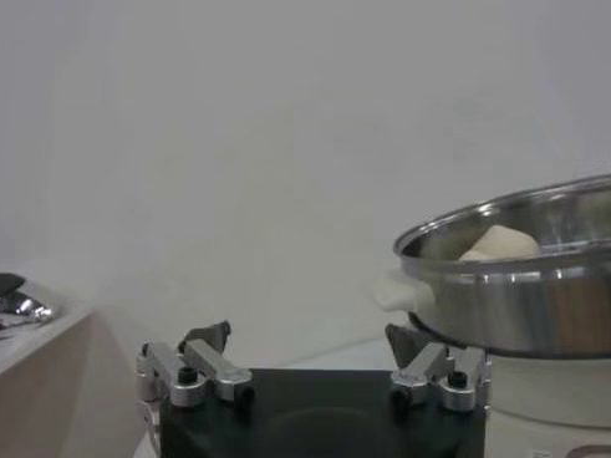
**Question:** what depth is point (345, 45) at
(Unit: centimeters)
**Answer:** About 67.5 centimeters

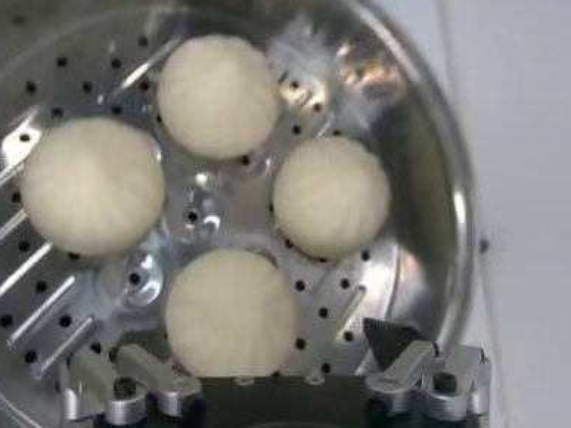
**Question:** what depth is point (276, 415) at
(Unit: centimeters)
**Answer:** About 14.7 centimeters

